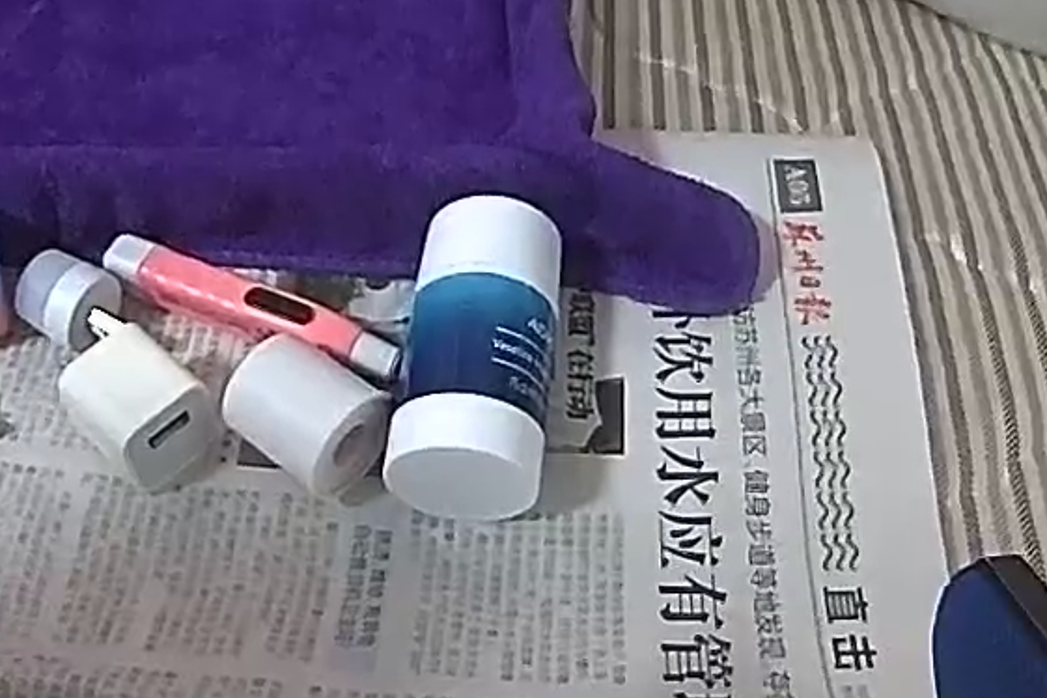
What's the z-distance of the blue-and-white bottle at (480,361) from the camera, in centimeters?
25.8 centimeters.
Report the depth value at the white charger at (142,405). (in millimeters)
261 millimeters.
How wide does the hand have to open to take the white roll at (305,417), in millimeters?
27 millimeters.
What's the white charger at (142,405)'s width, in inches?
1.1 inches.
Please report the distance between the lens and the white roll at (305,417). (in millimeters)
257 millimeters.
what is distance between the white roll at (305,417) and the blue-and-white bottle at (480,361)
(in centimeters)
4.2 centimeters.
